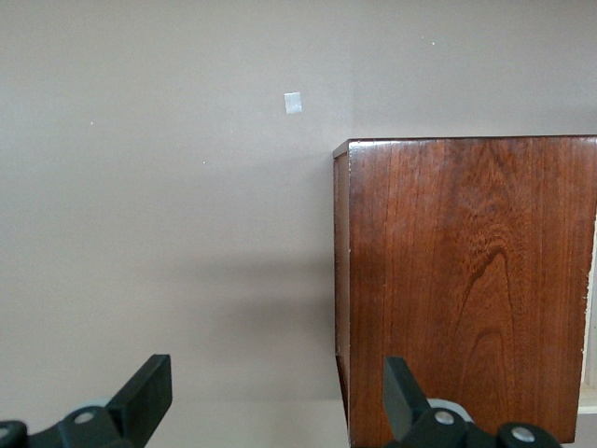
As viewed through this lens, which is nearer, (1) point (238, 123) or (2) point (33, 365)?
(1) point (238, 123)

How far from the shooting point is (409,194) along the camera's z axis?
1.192 ft

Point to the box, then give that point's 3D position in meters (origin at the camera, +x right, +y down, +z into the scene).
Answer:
[466,281], at (0.173, 0.056, 0.377)

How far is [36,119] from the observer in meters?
0.55

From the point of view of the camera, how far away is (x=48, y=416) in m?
0.62

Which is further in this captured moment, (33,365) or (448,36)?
(33,365)

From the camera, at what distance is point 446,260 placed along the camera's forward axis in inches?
14.71

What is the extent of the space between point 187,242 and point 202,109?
0.684 feet

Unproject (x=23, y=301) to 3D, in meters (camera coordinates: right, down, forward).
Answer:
(-0.462, 0.123, 0.596)

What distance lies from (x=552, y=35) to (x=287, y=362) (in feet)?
2.16

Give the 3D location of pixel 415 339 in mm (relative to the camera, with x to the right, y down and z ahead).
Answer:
(122, 119, 386)

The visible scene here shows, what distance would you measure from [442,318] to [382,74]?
0.37m

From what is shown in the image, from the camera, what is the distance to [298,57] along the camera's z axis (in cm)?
54.2

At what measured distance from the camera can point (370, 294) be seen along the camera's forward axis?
378mm

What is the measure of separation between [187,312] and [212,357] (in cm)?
8.9

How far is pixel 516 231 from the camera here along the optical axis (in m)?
0.37

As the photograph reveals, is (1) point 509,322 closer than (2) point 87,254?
Yes

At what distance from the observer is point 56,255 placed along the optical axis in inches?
23.03
